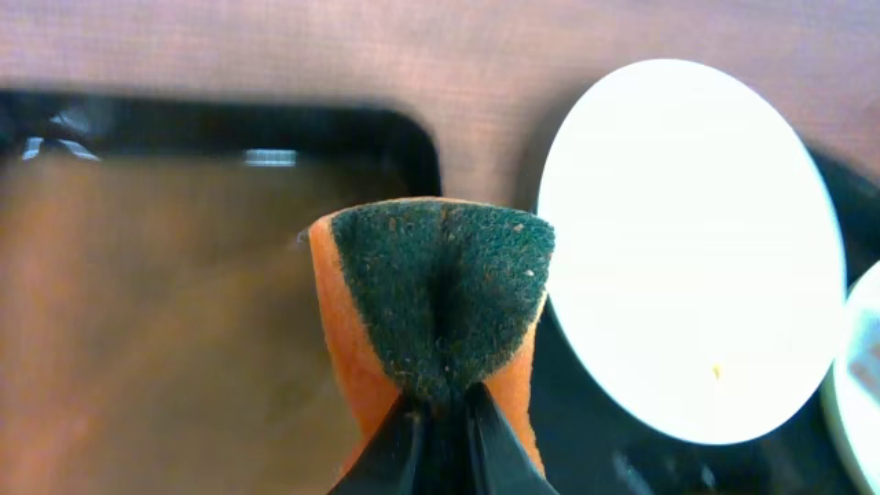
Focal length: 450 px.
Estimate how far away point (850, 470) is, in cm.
22.6
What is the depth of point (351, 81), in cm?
24.5
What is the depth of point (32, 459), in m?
0.16
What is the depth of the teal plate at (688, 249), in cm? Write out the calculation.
True size ≈ 19.4 cm
Opposite edges: (669, 59), (718, 443)
Apparent size = √((718 - 669)² + (443 - 59)²) = 387 px
Distance from the camera = focal length × true size / apparent size = 450 × 19.4 / 387 = 22.6 cm
